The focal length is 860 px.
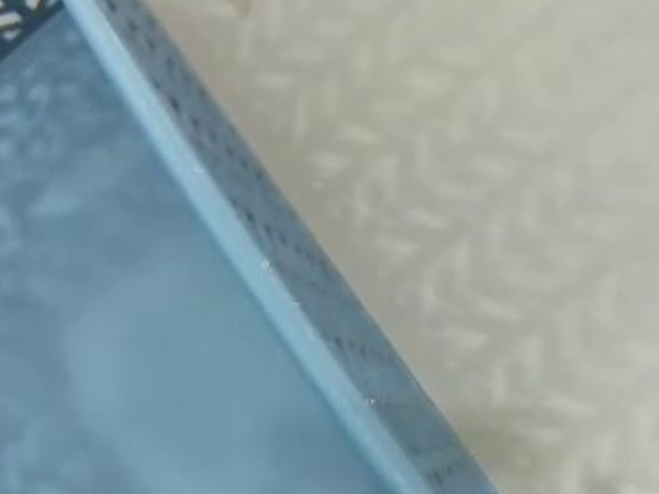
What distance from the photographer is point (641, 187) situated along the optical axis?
0.786 ft

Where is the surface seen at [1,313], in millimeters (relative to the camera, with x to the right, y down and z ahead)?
(-115, 23, 286)

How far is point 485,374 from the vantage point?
9.59 inches

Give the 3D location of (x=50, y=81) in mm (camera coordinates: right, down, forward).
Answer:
(-101, -59, 294)

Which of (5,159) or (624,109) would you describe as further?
(5,159)

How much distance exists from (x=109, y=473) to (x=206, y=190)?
163mm

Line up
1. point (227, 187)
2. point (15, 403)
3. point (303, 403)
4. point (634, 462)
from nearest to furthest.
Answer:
point (227, 187) < point (634, 462) < point (303, 403) < point (15, 403)

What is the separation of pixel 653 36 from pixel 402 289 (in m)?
0.110

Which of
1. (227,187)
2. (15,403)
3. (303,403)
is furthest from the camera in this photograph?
(15,403)

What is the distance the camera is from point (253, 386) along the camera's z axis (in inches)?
10.17

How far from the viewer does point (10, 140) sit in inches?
11.62

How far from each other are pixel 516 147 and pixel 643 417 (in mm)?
88

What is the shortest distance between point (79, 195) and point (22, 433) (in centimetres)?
8.3

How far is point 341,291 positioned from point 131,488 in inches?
3.87

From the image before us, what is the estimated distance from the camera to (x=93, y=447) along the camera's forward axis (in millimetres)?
270

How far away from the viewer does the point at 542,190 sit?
24.8cm

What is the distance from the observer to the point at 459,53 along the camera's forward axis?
0.857ft

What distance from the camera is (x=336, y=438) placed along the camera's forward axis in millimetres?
249

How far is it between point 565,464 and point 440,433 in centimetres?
4.6

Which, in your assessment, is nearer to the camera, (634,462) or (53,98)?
(634,462)

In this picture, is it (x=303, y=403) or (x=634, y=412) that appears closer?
(x=634, y=412)

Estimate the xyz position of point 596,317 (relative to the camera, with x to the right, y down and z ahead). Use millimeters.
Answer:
(76, 21, 238)

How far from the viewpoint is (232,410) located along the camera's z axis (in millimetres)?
259
